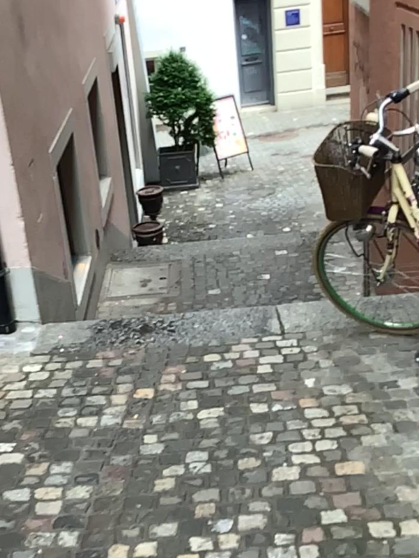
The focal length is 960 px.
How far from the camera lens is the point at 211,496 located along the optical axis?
3.18 metres

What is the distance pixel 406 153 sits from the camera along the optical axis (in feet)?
13.8

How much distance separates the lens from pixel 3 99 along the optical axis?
15.5 feet

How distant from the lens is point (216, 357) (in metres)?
4.44

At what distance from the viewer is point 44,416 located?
3.93m

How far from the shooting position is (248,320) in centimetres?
489

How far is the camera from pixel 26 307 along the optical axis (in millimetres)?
4970

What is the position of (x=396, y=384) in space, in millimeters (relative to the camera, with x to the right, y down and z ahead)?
(776, 435, 3935)

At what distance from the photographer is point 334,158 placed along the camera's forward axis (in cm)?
435

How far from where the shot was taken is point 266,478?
10.7 ft
